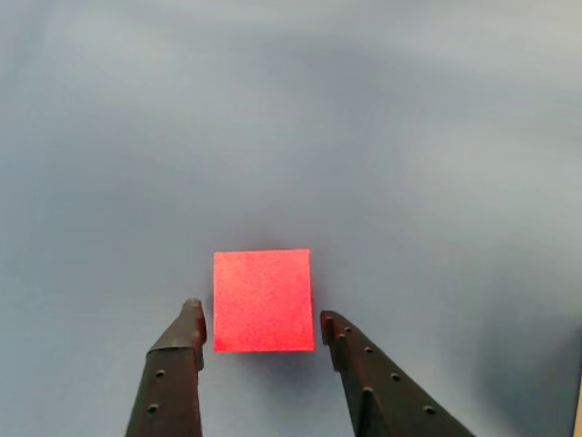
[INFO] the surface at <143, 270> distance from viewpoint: 155 millimeters
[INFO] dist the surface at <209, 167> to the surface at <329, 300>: 99 millimeters
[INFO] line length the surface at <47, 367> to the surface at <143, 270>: 71 millimeters
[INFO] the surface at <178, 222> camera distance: 159 millimeters
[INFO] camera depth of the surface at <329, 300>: 156 millimeters
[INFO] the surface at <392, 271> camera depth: 159 millimeters
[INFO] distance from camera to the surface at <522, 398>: 154 millimeters
